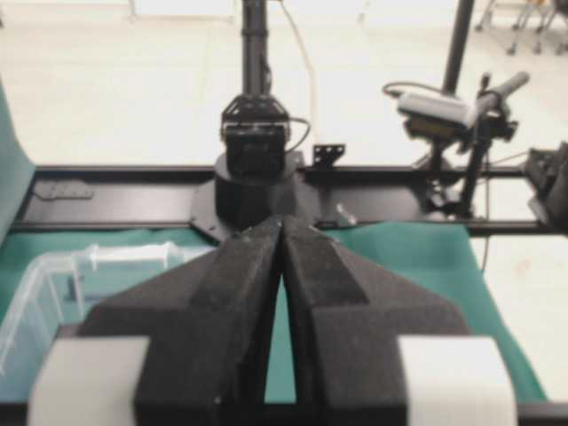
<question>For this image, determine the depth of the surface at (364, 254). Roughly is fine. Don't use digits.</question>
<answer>Seven hundred seventy millimetres</answer>
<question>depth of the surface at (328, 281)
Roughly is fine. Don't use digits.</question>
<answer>One hundred six millimetres</answer>
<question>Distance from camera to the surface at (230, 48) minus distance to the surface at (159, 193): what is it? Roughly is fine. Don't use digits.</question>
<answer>One thousand eight hundred thirty-four millimetres</answer>
